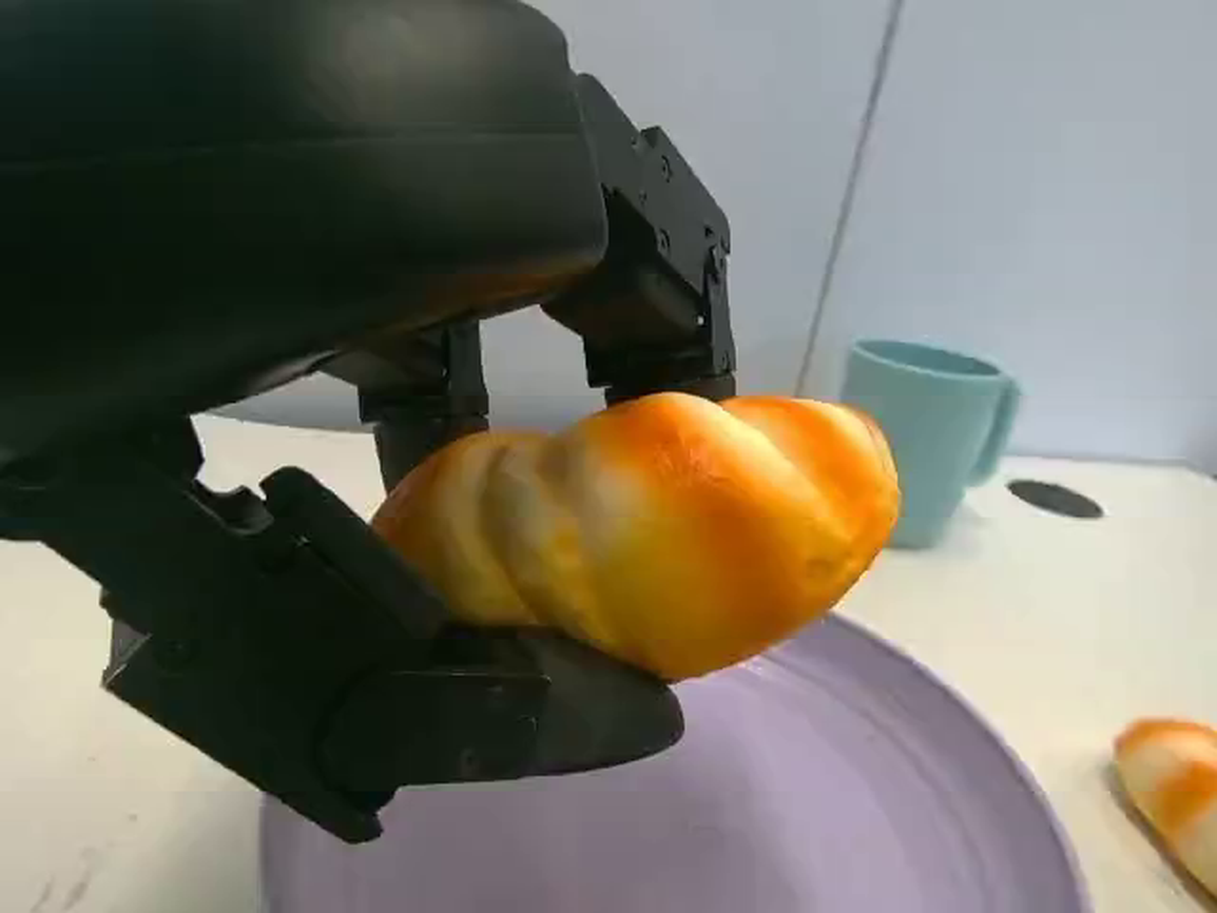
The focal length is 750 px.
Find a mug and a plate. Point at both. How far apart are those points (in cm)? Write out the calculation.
Mug: at (930, 436), depth ≈ 36.5 cm
Plate: at (856, 797), depth ≈ 22.0 cm
Difference across the image ≈ 13.9 cm
Depth difference = 36.5 - 22.0 = 14.5 cm
Straight-line distance = sqrt(difference across the image^2 + depth difference^2) = sqrt(13.9^2 + 14.5^2) = 20.1 cm
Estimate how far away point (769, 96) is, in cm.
41.4
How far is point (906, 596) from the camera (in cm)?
34.5
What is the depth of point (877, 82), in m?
0.421
